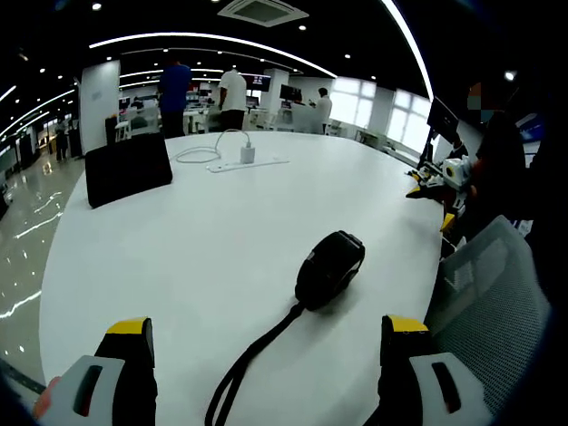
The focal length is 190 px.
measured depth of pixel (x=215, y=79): 540 cm
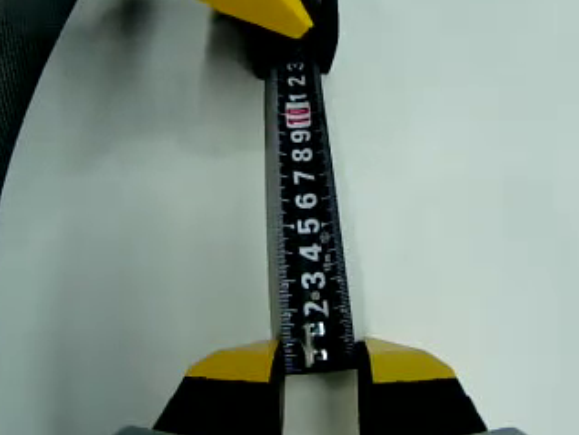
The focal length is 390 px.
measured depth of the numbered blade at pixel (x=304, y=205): 14 cm
